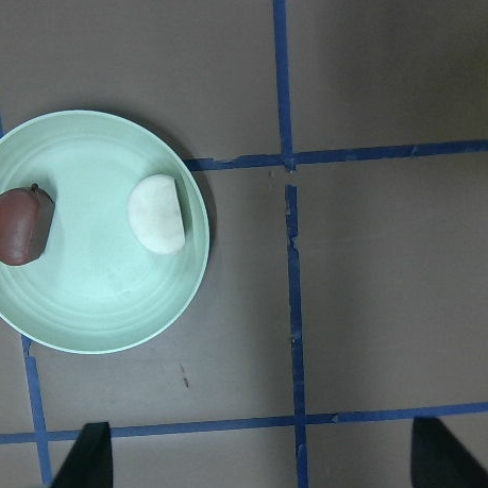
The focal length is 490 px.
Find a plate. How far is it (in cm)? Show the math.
Pixel: (97, 295)
Edges: (85, 111), (85, 353)
Size in pixels = 353 - 111 = 242 px
Actual size ~ 20.0 cm
Distance = focal length * actual size / size in pixels = 490 * 20.0 / 242 = 40.5 cm
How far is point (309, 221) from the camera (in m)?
0.427
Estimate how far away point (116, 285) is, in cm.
43.2
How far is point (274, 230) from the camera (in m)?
0.428
